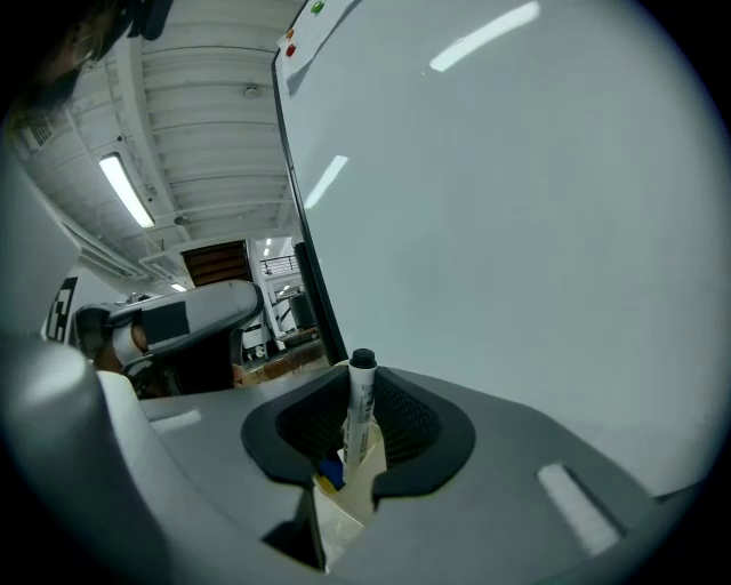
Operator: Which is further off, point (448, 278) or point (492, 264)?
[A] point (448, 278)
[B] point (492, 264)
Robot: A
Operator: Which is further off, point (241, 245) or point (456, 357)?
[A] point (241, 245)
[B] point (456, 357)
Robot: A
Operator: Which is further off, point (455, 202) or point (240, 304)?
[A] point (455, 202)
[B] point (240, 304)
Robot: B
